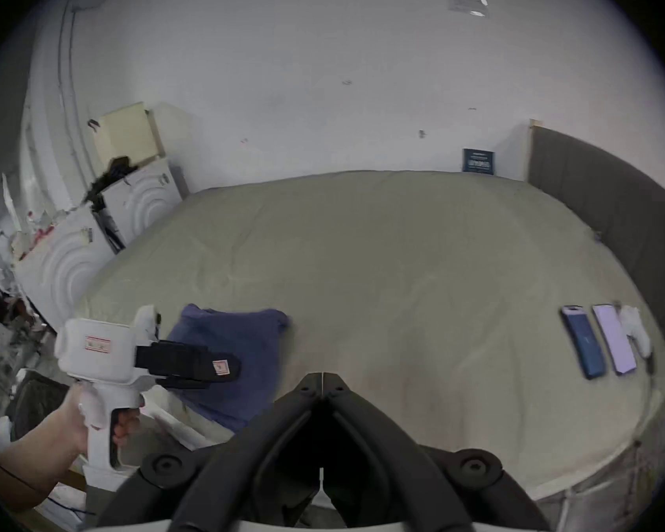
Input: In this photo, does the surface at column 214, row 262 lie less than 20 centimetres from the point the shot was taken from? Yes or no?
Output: no
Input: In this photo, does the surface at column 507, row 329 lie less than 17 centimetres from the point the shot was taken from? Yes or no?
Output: no
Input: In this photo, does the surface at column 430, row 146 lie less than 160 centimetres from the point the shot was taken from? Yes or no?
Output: yes
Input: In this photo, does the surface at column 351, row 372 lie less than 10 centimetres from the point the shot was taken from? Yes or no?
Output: no
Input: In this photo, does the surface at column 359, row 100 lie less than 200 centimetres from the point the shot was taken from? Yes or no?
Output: yes
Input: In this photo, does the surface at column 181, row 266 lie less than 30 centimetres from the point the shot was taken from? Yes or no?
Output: no
